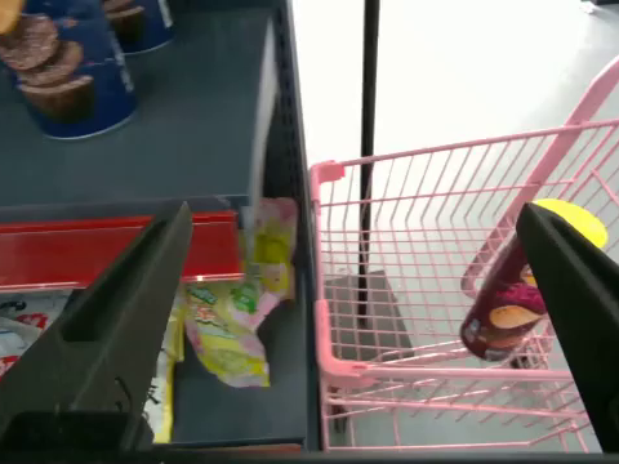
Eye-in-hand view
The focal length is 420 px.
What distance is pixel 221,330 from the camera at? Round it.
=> Around 0.50 metres
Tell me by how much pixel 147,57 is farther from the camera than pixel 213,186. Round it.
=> Around 0.12 metres
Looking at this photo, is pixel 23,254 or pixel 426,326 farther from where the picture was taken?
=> Pixel 426,326
